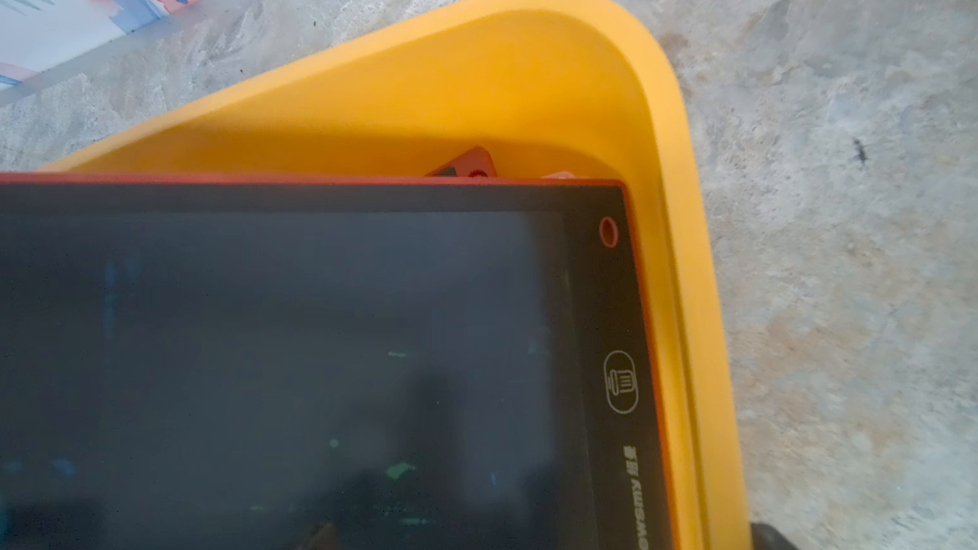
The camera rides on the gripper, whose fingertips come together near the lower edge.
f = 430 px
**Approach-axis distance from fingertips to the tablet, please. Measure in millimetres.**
37 mm.

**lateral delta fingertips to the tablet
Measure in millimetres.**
84 mm left.

